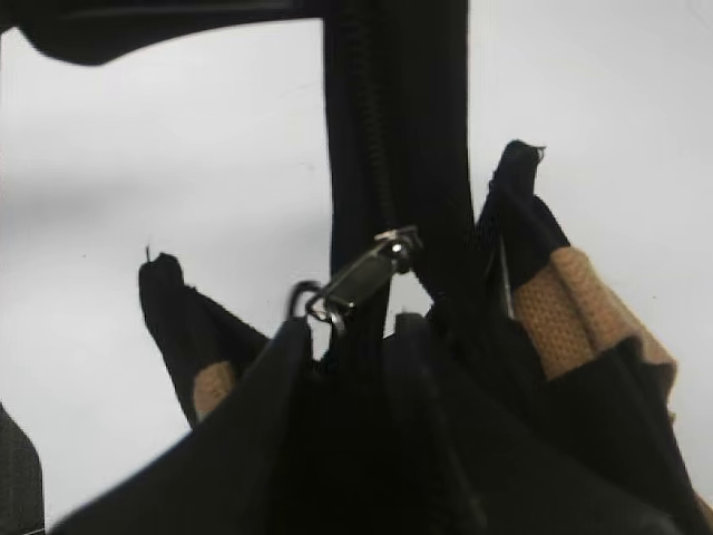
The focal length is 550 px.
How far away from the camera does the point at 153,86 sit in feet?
1.312

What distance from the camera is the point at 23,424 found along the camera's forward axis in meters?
0.310

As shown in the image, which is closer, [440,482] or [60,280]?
[440,482]

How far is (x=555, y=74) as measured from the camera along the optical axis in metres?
0.409

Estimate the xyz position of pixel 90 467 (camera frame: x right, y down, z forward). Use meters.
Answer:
(-0.146, 0.120, 0.300)

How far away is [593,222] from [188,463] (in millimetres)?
338

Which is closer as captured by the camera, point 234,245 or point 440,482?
point 440,482

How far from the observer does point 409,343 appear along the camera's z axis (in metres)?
0.102

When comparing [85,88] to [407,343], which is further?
[85,88]

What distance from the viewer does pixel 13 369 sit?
0.324m

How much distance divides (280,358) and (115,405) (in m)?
0.262

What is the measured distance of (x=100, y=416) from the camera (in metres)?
0.314

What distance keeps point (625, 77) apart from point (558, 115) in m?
0.060

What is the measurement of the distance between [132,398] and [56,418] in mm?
44

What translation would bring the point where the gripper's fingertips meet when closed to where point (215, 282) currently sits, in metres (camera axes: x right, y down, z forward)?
(-0.087, -0.004, 0.213)

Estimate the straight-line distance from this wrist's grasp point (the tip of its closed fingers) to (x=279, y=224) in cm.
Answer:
23.7

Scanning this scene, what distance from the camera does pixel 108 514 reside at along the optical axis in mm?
57

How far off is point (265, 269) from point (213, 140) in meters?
0.107

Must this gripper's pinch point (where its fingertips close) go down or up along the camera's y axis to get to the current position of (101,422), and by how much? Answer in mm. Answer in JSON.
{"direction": "down", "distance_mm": 74}

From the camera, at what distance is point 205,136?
38.1cm

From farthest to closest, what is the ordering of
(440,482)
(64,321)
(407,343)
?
1. (64,321)
2. (407,343)
3. (440,482)

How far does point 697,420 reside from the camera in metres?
0.295

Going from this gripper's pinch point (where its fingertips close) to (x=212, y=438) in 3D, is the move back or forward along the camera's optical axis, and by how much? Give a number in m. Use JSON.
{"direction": "back", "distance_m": 0.047}

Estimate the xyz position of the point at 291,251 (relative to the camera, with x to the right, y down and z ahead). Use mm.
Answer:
(-42, 3, 340)

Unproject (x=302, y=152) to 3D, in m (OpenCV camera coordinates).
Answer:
(-0.038, -0.064, 0.367)

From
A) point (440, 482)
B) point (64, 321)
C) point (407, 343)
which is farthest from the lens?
point (64, 321)

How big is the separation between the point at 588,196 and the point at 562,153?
37 mm
